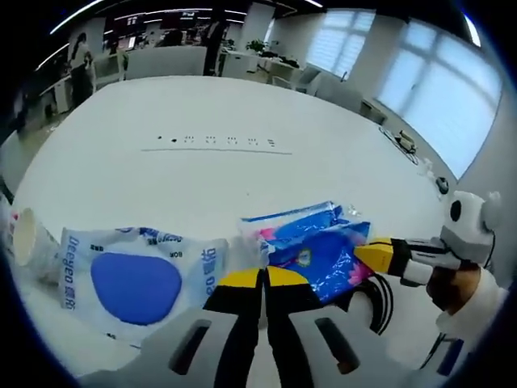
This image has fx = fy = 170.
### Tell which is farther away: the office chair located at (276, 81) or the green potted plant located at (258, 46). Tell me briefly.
Farther: the green potted plant

